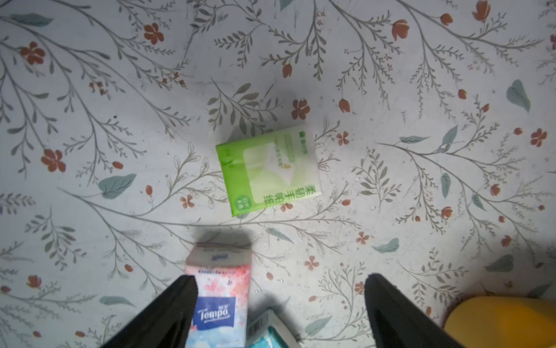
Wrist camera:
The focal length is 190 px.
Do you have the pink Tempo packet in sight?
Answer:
yes
